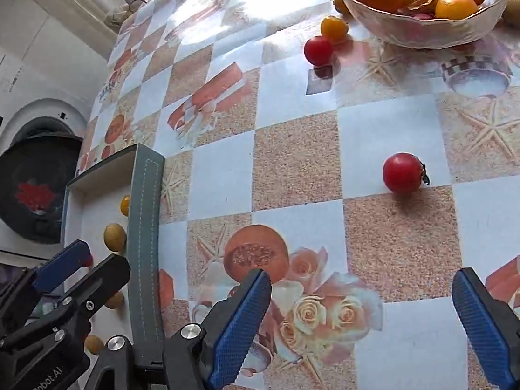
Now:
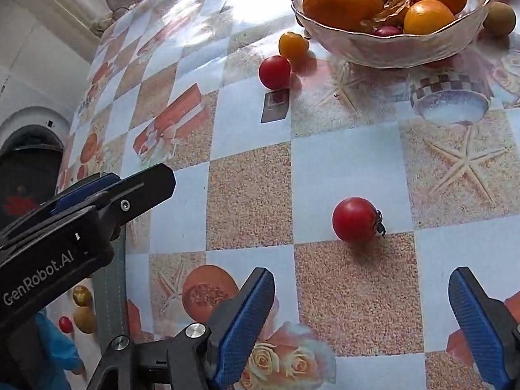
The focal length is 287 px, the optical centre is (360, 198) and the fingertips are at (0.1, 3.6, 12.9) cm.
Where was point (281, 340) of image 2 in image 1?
[329, 291]
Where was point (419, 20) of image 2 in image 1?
[449, 9]
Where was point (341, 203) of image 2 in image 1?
[390, 158]
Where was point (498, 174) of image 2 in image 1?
out of view
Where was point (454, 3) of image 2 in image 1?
out of view
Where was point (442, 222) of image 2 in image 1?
[476, 177]
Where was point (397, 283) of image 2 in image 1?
[439, 230]
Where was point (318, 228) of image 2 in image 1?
[367, 183]
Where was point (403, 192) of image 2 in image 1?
[441, 151]
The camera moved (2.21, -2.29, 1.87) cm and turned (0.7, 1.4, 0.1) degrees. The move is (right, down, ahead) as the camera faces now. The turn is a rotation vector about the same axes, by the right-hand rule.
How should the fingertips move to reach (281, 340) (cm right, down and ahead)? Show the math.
Match in image 1: (329, 291)
Lens distortion: too large to triangulate
Depth ≈ 14.4 cm
Right of the camera ≈ -4.5 cm
Down from the camera ≈ 8.1 cm
From the fingertips = (right, down, depth) - fingertips = (-4.5, 8.1, 14.4) - (0.1, 3.6, 12.9) = (-4.6, 4.5, 1.5) cm
Between the fingers? no
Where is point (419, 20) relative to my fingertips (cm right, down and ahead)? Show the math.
Match in image 1: (449, 9)
Lens distortion: too large to triangulate
Depth ≈ 13.9 cm
Right of the camera ≈ 3.4 cm
Down from the camera ≈ -10.2 cm
From the fingertips = (right, down, depth) - fingertips = (3.4, -10.2, 13.9) - (0.1, 3.6, 12.9) = (3.3, -13.8, 1.0) cm
Between the fingers? no
